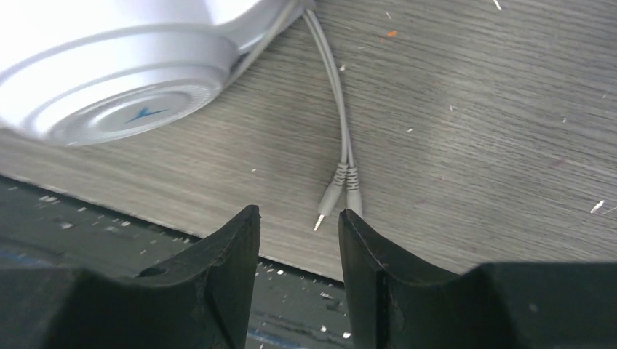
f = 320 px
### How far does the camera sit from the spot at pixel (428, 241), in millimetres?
~192 millimetres

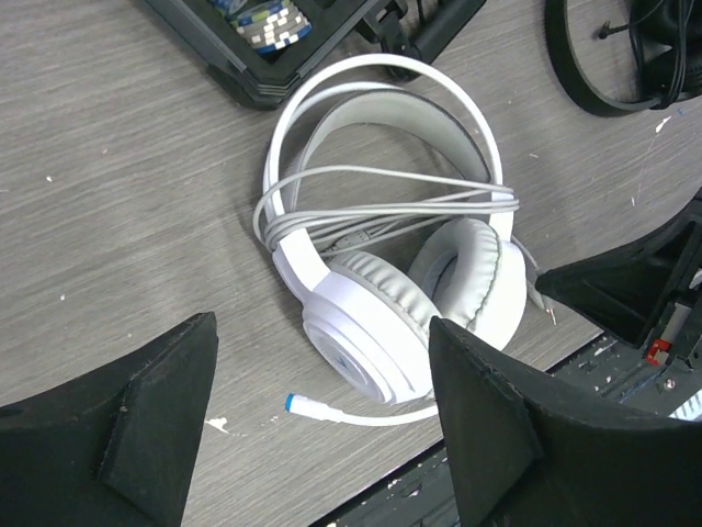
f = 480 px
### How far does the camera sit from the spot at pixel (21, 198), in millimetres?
~273 millimetres

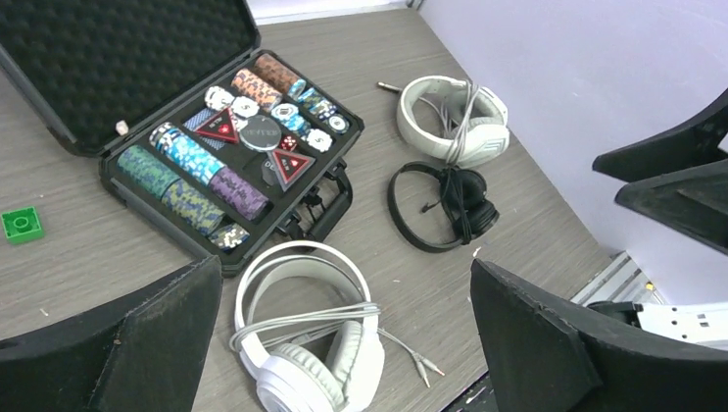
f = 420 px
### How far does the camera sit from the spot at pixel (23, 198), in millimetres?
~485 millimetres

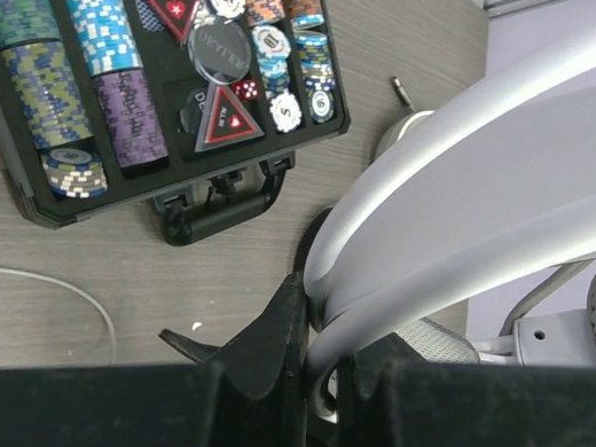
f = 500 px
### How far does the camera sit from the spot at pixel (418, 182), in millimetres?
~99 millimetres

